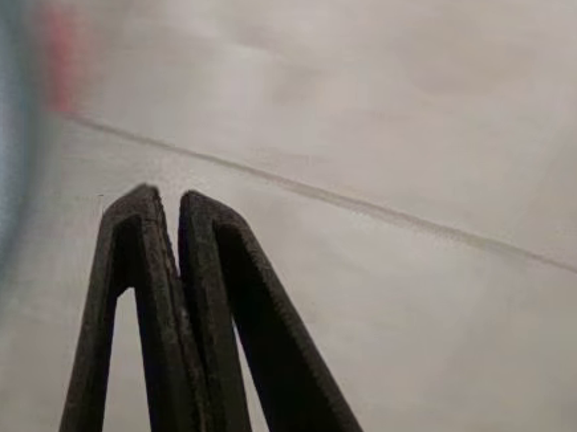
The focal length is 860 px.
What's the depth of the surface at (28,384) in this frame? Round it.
I'd say 23in.
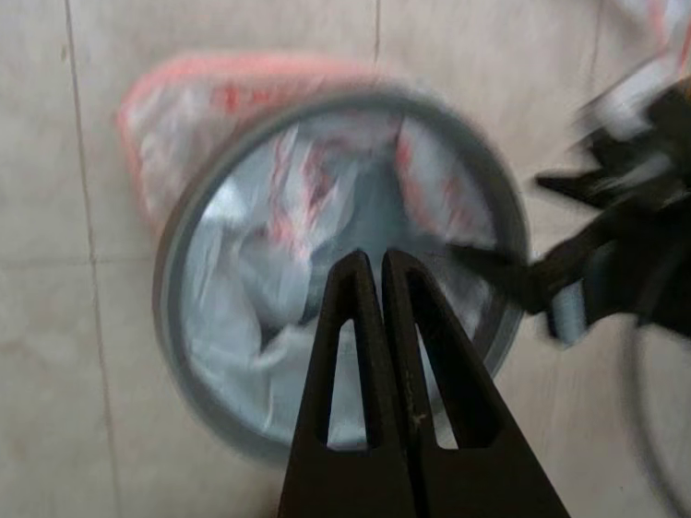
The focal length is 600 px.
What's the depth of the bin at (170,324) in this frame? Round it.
I'd say 14in.
